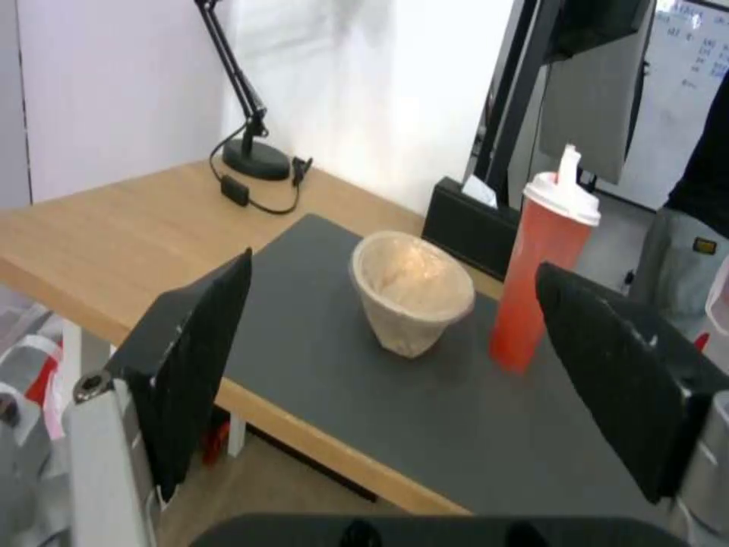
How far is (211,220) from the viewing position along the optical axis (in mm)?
568

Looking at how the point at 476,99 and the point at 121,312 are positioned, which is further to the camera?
the point at 476,99

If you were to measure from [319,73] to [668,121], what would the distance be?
264.2 centimetres

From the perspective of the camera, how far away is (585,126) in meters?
1.893

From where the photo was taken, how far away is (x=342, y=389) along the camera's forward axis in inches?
14.65

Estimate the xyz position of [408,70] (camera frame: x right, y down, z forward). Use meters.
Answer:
(0.105, -0.366, 0.872)

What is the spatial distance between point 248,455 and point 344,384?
1048mm

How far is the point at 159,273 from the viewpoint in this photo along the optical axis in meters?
0.429

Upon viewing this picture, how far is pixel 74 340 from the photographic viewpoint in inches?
16.22

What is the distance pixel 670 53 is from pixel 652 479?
3150mm

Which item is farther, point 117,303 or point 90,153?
point 90,153

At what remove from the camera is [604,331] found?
0.097m

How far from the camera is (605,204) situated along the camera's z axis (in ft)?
8.902

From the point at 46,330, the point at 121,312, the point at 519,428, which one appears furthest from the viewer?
the point at 46,330

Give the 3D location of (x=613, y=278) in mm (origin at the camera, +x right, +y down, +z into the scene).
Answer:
(1906, 7, 2804)

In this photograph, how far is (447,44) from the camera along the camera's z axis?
0.836 m

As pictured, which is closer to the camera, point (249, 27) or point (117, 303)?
point (117, 303)

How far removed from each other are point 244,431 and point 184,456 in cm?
137.9

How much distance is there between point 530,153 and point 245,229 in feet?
8.930

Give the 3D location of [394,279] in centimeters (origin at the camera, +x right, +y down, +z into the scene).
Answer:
(4.2, 0.2, 51.6)

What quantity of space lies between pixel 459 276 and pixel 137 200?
47.5cm

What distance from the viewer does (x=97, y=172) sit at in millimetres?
922

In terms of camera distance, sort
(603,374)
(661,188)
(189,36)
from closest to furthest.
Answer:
(603,374) < (189,36) < (661,188)
